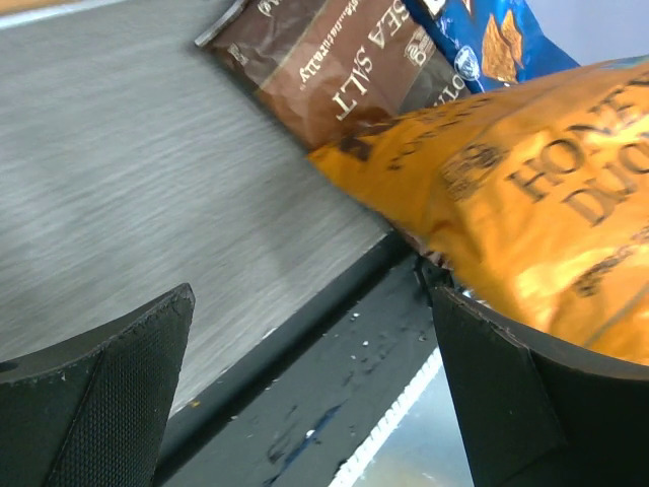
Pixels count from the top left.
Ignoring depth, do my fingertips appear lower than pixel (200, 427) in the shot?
no
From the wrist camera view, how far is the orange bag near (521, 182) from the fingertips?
10.7 cm
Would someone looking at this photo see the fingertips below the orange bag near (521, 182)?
yes
